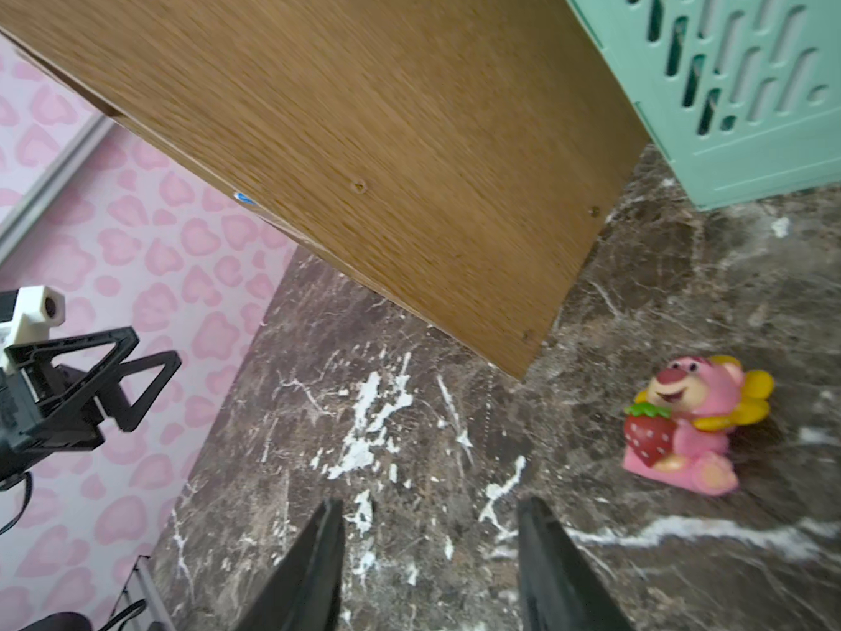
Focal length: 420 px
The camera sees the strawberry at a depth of 17.4 cm.
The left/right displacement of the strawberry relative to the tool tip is 9.2 cm to the right.
